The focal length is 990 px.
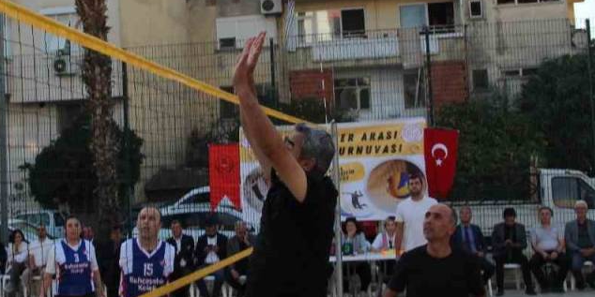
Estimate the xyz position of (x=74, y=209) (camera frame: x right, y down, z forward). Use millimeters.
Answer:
(-3474, 958, 15338)

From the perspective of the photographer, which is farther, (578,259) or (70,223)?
(578,259)

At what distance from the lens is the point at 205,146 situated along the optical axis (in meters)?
14.5

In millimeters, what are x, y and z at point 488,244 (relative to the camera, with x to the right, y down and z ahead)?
(2989, 1497, 16118)

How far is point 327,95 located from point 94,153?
11.7m

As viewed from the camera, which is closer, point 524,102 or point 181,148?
point 181,148

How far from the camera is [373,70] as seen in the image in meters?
30.6

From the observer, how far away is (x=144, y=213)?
24.4 ft

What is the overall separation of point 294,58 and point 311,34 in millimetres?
1288

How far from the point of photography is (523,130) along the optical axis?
2438 cm

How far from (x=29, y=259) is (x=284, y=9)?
22534 mm

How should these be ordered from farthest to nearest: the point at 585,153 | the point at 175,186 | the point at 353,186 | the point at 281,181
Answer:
the point at 585,153, the point at 175,186, the point at 353,186, the point at 281,181

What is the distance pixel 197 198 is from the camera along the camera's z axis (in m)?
16.4

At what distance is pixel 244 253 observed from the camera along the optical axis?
928cm

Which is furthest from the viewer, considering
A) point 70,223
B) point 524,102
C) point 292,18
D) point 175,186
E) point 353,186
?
point 292,18

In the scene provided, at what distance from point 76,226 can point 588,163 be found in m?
13.6

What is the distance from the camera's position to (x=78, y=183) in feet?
54.1

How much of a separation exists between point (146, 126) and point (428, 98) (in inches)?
215

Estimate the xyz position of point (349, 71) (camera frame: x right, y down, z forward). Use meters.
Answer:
(1.58, -2.35, 30.52)

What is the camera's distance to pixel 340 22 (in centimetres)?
3347

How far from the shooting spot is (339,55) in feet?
101

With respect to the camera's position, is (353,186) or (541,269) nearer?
(353,186)

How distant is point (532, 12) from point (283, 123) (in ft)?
67.5
